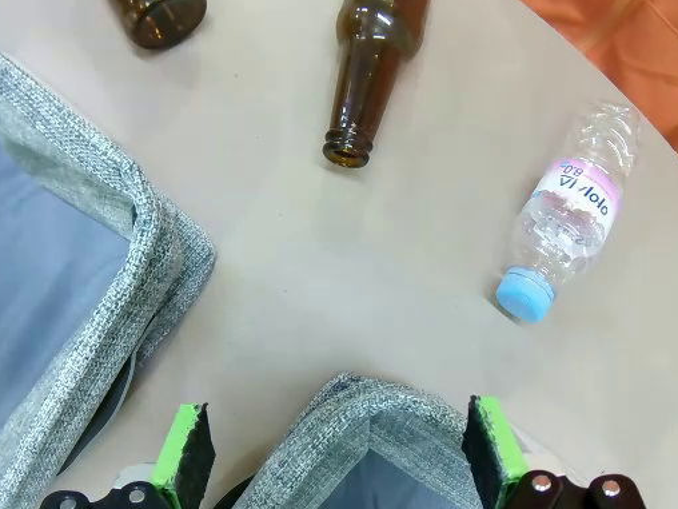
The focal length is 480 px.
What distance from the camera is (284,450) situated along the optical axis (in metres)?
0.174

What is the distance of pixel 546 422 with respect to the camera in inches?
10.90

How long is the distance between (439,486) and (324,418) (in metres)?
0.119

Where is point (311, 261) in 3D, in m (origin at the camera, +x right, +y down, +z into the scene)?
(-0.015, 0.004, 0.272)

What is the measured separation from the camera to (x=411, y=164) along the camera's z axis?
294mm

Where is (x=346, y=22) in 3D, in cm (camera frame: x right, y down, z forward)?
(0.5, -14.0, 26.7)

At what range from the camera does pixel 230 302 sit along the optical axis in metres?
0.260

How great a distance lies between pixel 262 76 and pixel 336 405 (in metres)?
0.208

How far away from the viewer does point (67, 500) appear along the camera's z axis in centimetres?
8.3

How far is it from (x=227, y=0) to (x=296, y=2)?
0.048 m

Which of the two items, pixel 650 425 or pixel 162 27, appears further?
pixel 650 425

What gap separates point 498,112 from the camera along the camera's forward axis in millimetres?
313

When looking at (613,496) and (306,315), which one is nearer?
(613,496)

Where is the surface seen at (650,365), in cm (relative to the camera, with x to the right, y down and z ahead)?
(23.2, 8.0, 29.9)

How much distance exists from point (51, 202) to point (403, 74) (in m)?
0.237

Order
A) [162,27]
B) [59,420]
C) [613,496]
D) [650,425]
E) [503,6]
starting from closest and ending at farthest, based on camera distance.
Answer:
[613,496], [59,420], [162,27], [650,425], [503,6]

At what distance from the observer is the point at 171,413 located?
0.797 ft

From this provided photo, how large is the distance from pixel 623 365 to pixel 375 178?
8.62 inches

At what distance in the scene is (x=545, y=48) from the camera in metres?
0.335

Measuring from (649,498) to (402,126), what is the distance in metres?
0.333

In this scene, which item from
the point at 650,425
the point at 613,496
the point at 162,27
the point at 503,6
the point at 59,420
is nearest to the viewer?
the point at 613,496

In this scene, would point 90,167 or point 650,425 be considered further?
point 650,425

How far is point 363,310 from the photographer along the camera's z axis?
0.271 meters
